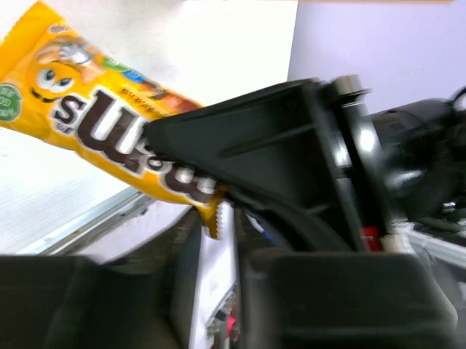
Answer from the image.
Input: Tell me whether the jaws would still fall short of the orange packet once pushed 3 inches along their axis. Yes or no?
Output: No.
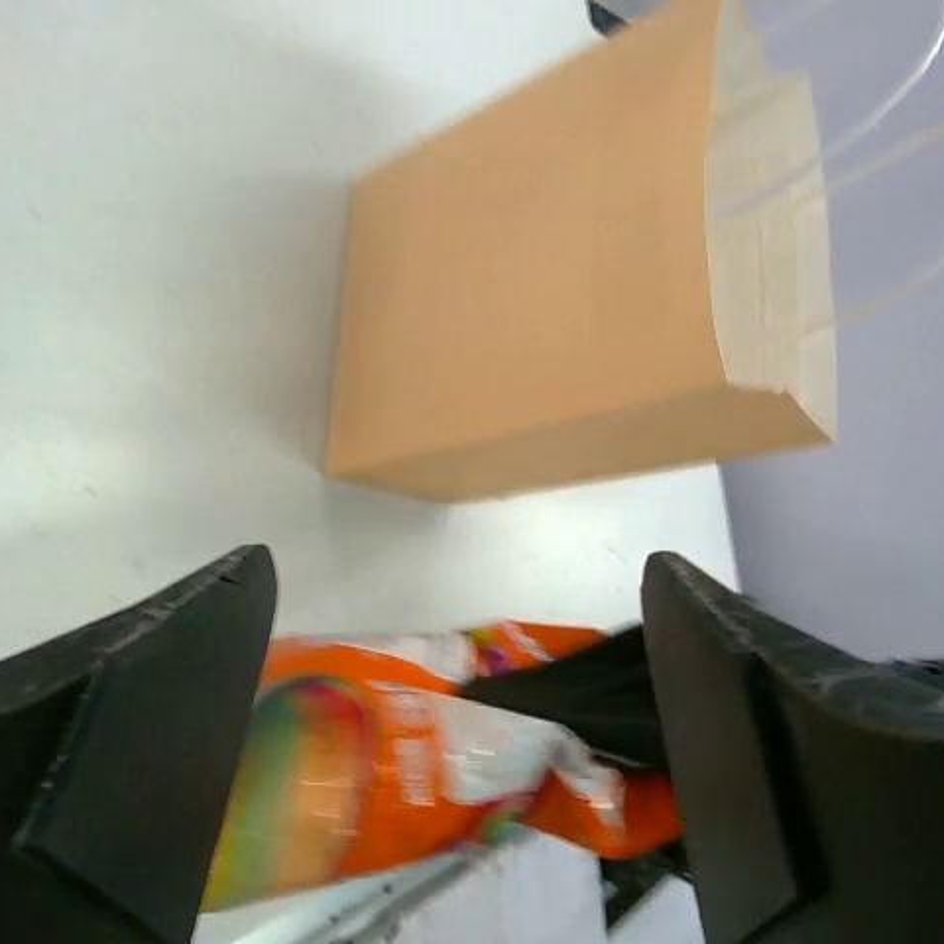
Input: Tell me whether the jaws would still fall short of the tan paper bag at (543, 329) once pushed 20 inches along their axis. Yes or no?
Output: No.
